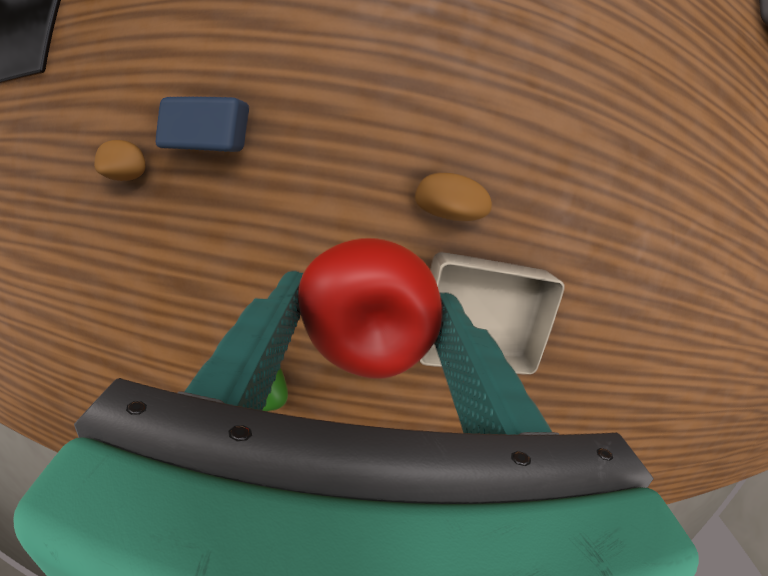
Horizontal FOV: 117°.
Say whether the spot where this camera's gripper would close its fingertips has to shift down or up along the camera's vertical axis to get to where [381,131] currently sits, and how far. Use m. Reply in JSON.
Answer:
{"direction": "up", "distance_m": 0.185}

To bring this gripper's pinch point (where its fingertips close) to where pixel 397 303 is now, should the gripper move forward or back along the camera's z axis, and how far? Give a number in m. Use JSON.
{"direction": "back", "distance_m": 0.035}

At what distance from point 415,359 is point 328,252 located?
0.067 m

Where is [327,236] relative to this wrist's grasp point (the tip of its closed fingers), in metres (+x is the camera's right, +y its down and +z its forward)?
(-0.059, -0.069, 0.232)

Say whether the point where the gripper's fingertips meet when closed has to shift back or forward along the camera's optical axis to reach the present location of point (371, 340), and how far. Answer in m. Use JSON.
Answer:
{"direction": "back", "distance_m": 0.027}

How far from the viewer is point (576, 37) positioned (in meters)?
0.361

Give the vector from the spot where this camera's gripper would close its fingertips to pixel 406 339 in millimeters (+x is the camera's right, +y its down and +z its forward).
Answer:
(19, 17, -30)

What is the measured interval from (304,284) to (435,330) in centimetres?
6.6

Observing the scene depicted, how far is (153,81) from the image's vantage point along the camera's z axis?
1.187ft

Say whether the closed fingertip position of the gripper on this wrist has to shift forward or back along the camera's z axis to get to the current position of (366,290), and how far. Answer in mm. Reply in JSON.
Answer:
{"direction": "back", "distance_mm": 42}

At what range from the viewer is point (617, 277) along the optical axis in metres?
0.471

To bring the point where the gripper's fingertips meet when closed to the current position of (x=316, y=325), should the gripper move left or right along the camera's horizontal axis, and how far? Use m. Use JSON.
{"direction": "left", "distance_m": 0.023}

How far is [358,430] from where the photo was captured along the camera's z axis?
7.5 cm

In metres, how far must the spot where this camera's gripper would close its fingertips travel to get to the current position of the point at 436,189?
0.224

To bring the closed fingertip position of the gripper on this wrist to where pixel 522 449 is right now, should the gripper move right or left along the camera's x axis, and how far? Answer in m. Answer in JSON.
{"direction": "right", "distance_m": 0.039}

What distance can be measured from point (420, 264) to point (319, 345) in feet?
0.207

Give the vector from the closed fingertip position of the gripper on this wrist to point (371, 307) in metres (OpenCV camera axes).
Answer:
(0.002, 0.001, -0.033)

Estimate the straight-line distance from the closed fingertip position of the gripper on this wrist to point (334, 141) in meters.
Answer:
0.266

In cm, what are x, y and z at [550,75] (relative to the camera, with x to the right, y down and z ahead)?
(20.5, -26.1, 38.0)

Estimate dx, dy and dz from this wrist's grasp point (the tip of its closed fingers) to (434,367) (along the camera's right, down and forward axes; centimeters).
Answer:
(7.7, 10.1, 29.6)
